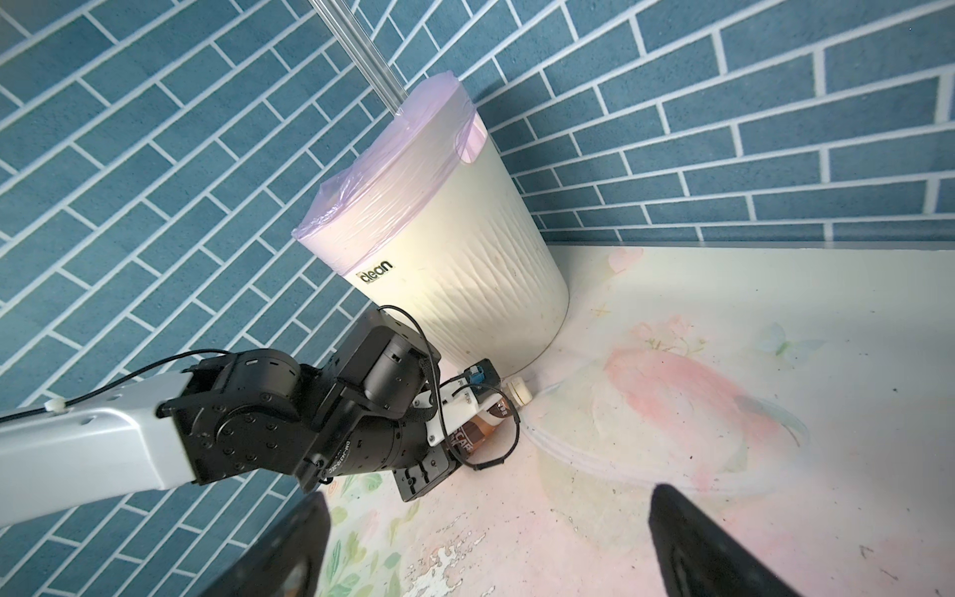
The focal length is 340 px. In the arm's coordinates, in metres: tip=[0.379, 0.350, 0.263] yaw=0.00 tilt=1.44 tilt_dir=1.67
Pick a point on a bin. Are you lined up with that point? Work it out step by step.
Bin: at (465, 259)
Going straight down, the gripper lands: below the image
Gap right in the image ≈ -0.061 m
Gap up in the image ≈ 0.290 m
Image right, in the arm's axes = (cos(yaw), sin(yaw)) = (cos(0.00), sin(0.00)) = (1.000, 0.000)
Image up, in the arm's axes = (-sin(yaw), cos(yaw)) = (0.000, 1.000)
Move = gap right * image right + gap up * image up = -0.061 * (1.000, 0.000) + 0.290 * (0.000, 1.000) = (-0.061, 0.290) m
New position = tip + move = (0.379, 0.350) + (-0.061, 0.290) = (0.318, 0.640) m
Distance to move = sqrt((-0.061)^2 + 0.290^2) = 0.296 m
Lined up (within 0.02 m)? 0.296 >= 0.02, so no
